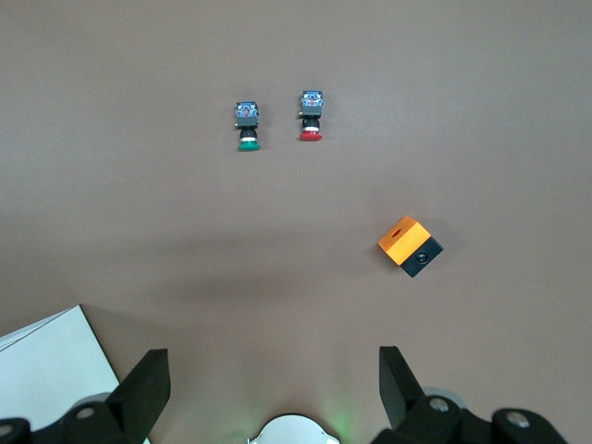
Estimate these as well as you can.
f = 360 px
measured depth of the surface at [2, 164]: 65.3 cm.
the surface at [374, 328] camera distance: 68.8 cm.
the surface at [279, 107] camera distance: 62.4 cm.
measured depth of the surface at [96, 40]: 61.3 cm.
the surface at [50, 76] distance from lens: 62.5 cm.
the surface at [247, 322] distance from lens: 69.3 cm.
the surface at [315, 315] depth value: 68.7 cm.
